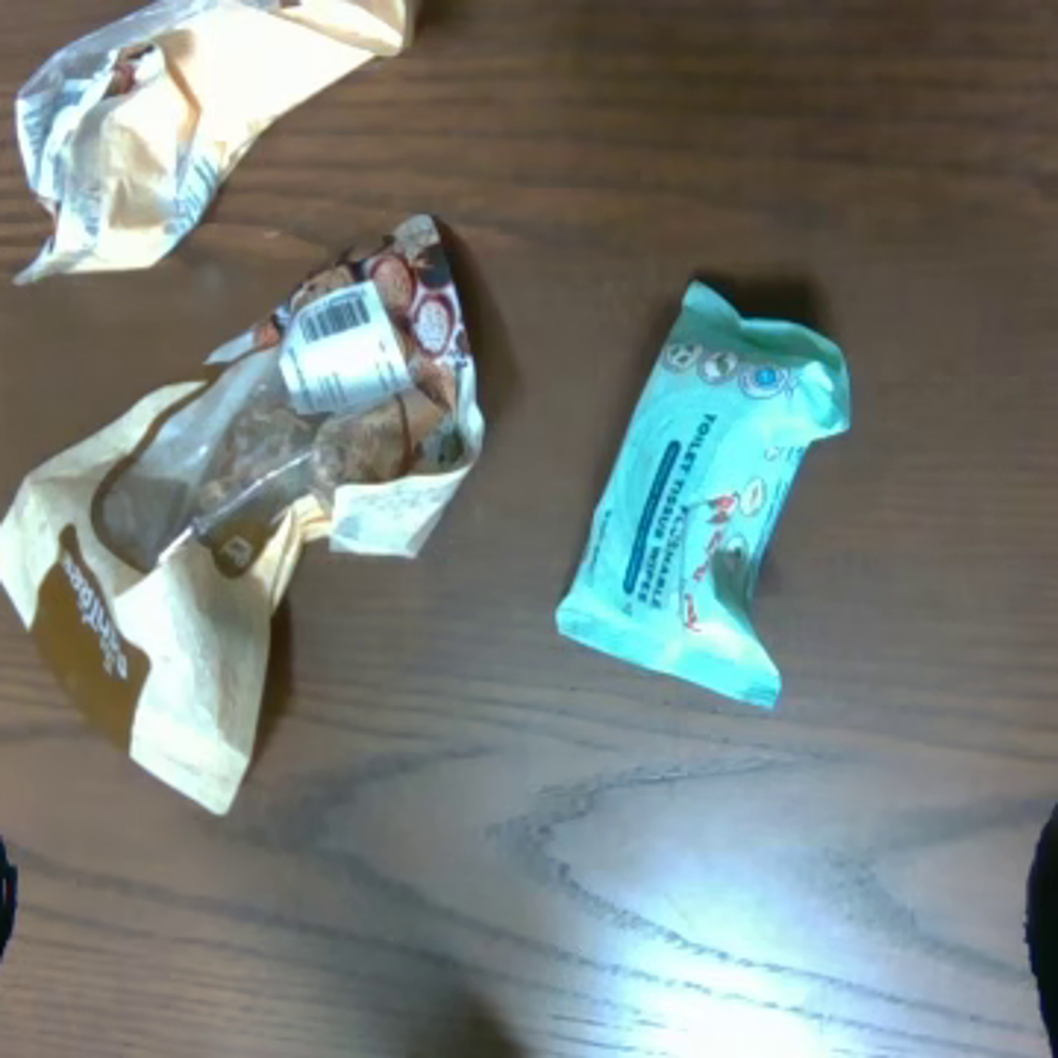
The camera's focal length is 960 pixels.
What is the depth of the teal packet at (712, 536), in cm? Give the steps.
Actual size ≈ 11.3 cm
Endpoints: (661, 671), (793, 325)
Size in pixels = √((793 - 661)² + (671 - 325)²) = 370 px
Distance = focal length · actual size / size in pixels = 960 · 11.3 / 370 = 29.3 cm
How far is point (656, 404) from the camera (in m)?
0.298
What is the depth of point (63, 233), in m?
0.330
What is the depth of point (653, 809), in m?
0.335
